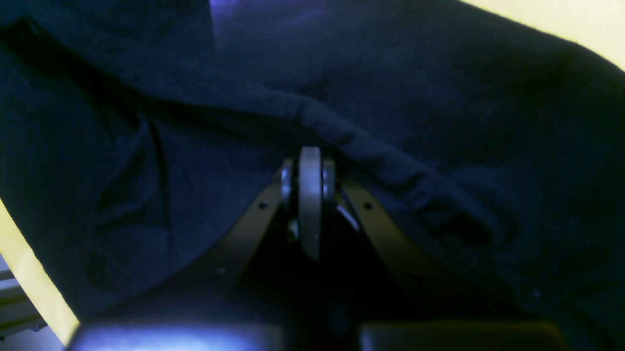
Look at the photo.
At what distance from the camera does point (238, 256) appear?
[a] 2.5 inches
[b] 1.3 inches
[c] 8.2 inches
[d] 4.5 inches
Answer: a
